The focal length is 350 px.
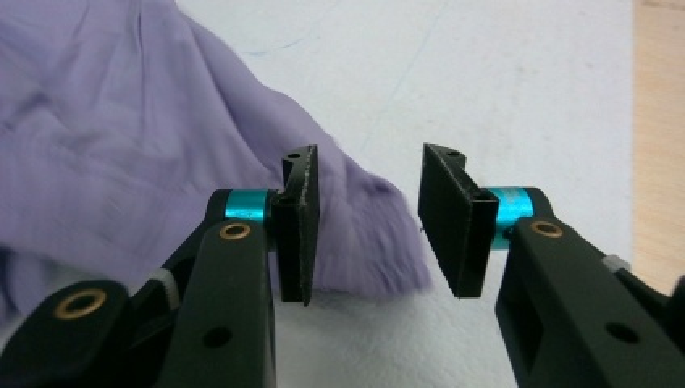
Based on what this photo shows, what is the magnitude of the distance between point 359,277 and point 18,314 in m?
0.12

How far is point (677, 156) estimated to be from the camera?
17.5cm

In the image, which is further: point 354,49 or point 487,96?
point 354,49

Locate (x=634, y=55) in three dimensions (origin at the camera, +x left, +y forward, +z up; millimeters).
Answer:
(-187, 223, 88)

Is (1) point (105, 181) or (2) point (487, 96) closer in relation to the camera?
(1) point (105, 181)

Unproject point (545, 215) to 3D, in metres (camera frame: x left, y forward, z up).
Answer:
(-0.048, 0.082, -0.005)

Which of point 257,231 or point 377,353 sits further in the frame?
point 377,353

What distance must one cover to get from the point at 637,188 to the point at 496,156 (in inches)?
2.55

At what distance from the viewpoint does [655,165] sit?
6.72 inches

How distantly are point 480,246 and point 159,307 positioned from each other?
0.230ft

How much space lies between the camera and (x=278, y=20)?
9.39 inches

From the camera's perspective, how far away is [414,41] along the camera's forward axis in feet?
0.74

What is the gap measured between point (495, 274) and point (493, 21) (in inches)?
7.63

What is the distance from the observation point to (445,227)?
0.313 feet

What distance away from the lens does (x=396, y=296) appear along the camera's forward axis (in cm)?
13.0

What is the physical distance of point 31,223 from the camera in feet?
0.43

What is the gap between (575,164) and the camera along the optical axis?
0.17 meters
